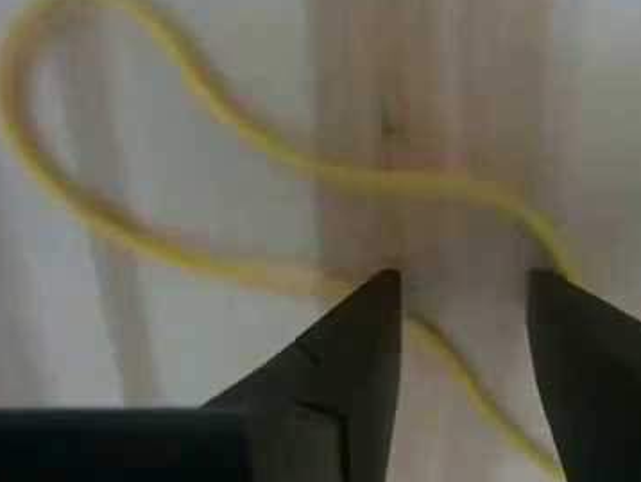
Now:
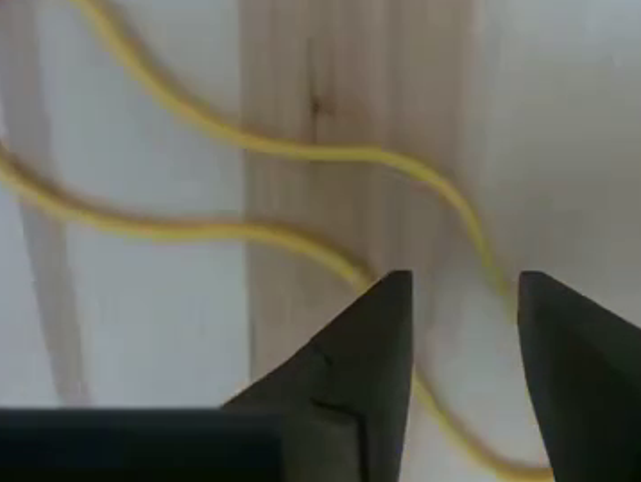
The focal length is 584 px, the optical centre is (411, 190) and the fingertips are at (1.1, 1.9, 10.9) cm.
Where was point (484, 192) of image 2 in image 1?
[562, 214]
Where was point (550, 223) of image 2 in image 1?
[630, 241]
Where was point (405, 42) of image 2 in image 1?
[477, 63]
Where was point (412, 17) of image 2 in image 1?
[483, 36]
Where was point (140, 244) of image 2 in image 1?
[212, 278]
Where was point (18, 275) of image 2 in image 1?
[91, 307]
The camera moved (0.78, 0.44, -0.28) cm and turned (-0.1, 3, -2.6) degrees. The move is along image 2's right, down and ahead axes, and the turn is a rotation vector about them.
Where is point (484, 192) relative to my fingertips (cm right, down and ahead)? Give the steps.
In image 1: (562, 214)
Lens distortion: small
With the camera's turn undone = (562, 214) rotated by (0.1, -3, 2.6) degrees = (529, 219)
Parallax in x = 529 - 484 = 45 px
Pixels from centre = 529 - 411 = 118 px
Depth = (focal length * move right - pixels from centre * move ahead) / parallax = (584 * 0.78 - 118 * (-0.28)) / 45 = (455.52 - (-33.04)) / 45 = 488.56 / 45 = 10.9 cm
Right of the camera = (x - centre x) * depth / focal length = (484 - 411) * 10.9 / 584 = 1.4 cm
Down from the camera = (y - centre y) * depth / focal length = (192 - 190) * 10.9 / 584 = 0.0 cm
Offset = (right, down, depth) - fingertips = (1.4, 0.0, 10.9) - (1.1, 1.9, 10.9) = (0.3, -1.9, 0.0) cm
Is that point where the fingertips would close? maybe
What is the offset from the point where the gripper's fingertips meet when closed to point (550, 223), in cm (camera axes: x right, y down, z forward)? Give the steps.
In image 1: (630, 241)
Lens distortion: small
With the camera's turn undone = (630, 241) rotated by (0.1, -3, 2.6) degrees = (593, 248)
Parallax in x = 593 - 550 = 43 px
Pixels from centre = 593 - 411 = 182 px
Depth = (focal length * move right - pixels from centre * move ahead) / parallax = (584 * 0.78 - 182 * (-0.28)) / 43 = (455.52 - (-50.96)) / 43 = 506.48 / 43 = 11.8 cm
Right of the camera = (x - centre x) * depth / focal length = (550 - 411) * 11.8 / 584 = 2.8 cm
Down from the camera = (y - centre y) * depth / focal length = (223 - 190) * 11.8 / 584 = 0.7 cm
Offset = (right, down, depth) - fingertips = (2.8, 0.7, 11.8) - (1.1, 1.9, 10.9) = (1.7, -1.2, 0.9) cm
Is that point where the fingertips would close? maybe
